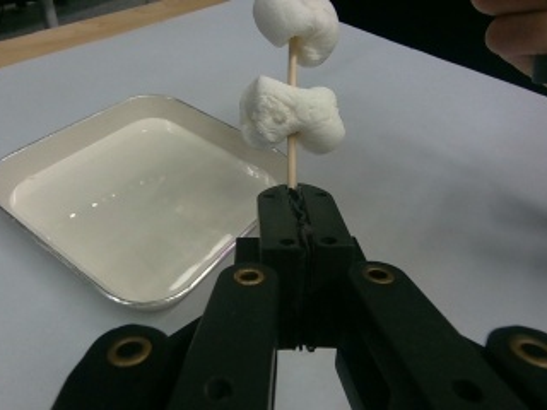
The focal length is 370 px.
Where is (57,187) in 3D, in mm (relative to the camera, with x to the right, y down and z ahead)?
(-141, -12, 234)

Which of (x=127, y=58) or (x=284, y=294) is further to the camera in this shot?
(x=127, y=58)

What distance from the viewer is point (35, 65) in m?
0.334

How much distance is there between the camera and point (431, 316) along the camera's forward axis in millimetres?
63

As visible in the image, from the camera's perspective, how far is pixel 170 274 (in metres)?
0.203

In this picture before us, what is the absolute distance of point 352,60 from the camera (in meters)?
0.438

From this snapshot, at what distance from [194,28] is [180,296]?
14.49 inches

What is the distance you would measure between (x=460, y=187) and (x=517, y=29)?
165mm

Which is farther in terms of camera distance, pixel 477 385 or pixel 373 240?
pixel 373 240

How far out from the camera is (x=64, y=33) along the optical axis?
1.404 ft

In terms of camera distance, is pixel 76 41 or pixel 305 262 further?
pixel 76 41

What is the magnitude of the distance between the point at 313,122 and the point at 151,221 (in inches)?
5.40

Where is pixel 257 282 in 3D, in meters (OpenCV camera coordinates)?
(-0.003, 0.015, 0.072)

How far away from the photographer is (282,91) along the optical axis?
0.129 meters

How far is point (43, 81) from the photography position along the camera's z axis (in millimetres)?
319

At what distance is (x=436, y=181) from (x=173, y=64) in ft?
0.896

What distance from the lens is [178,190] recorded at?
24.8 centimetres

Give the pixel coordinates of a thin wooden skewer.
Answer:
[289,159]
